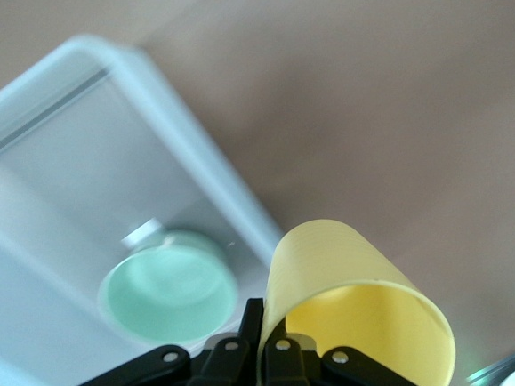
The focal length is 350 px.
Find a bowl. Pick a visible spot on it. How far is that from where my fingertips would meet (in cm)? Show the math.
Where the fingertips would meet: pixel (265, 318), depth ≈ 16.4 cm
Bowl: pixel (169, 293), depth ≈ 37.7 cm
Ahead = object depth − fingertip depth = 37.7 − 16.4 = 21.3 cm
Right of the fingertips ≈ -11.9 cm
Down from the fingertips ≈ 5.4 cm
Total distance = √(ahead² + right² + down²) = √(21.3² + (-11.9)² + 5.4²) = 25.0 cm
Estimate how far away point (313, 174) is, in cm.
34.5
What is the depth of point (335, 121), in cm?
32.5
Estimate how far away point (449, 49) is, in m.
0.312
